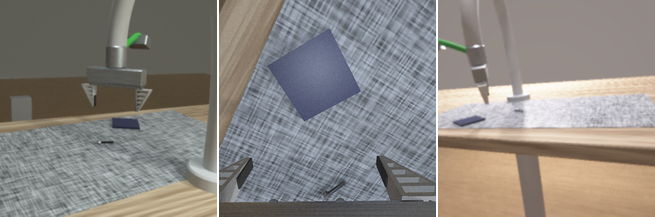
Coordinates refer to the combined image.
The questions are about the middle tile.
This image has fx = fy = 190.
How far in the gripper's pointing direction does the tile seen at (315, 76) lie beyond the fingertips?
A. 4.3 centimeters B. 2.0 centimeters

A

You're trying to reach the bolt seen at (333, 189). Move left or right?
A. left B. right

B

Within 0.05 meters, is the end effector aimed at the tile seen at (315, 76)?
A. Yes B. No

B

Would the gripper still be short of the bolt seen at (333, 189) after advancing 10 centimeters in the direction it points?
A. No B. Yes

A

